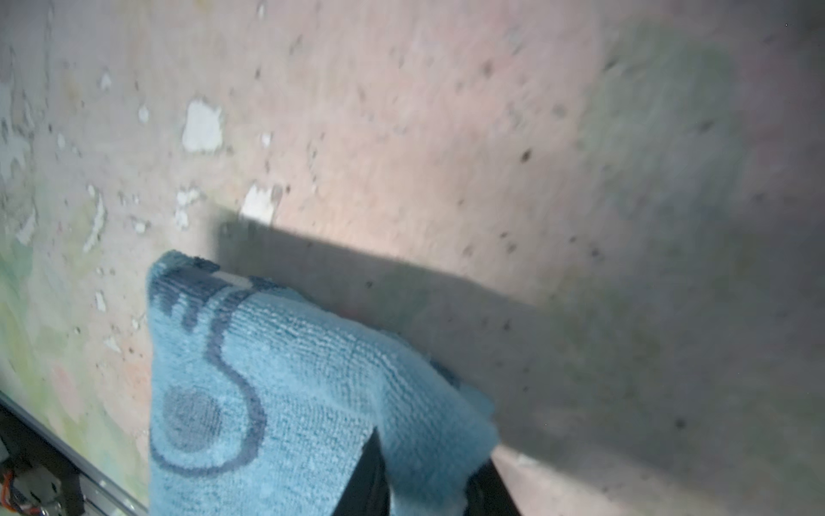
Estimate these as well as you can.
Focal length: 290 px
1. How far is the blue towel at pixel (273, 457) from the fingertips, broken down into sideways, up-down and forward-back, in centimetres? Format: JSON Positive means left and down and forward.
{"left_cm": 5.3, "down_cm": 1.7, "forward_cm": 0.3}
